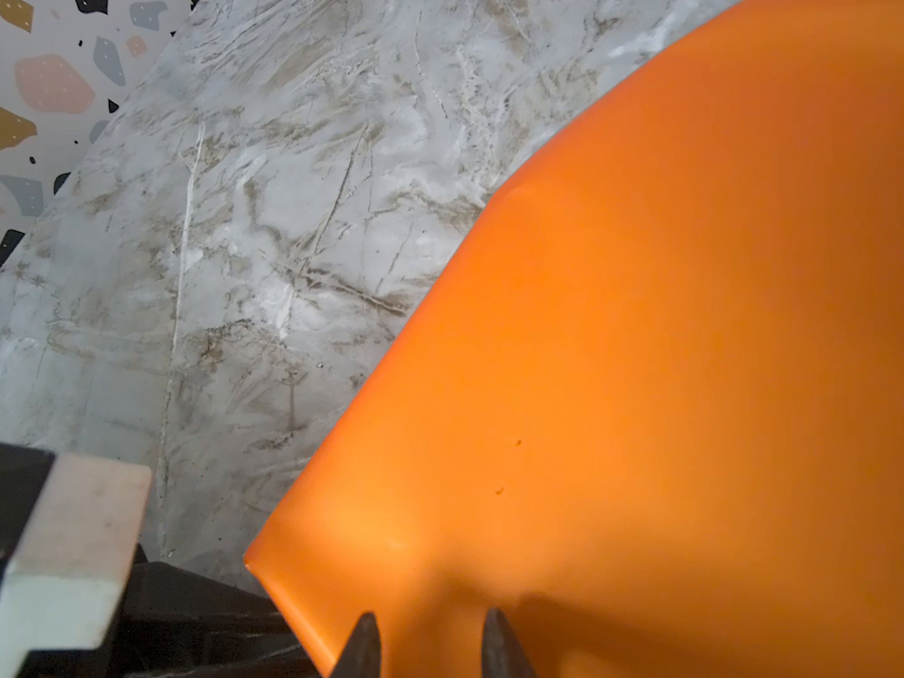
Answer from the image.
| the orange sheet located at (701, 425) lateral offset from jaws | right by 52 millimeters |
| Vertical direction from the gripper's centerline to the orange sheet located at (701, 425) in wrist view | up |
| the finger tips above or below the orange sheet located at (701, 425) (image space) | below |
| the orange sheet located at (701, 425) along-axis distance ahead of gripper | 11 millimeters |
